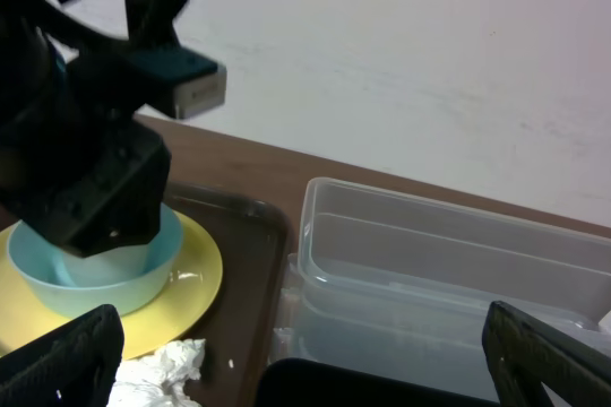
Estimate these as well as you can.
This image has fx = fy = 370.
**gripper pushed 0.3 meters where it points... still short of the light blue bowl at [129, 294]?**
nope

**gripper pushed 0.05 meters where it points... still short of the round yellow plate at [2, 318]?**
yep

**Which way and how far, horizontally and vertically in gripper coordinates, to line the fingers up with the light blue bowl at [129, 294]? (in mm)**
left by 119, down by 98

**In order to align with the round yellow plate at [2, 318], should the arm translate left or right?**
left

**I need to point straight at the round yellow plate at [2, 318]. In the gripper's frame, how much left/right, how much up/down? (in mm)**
left by 203, down by 106

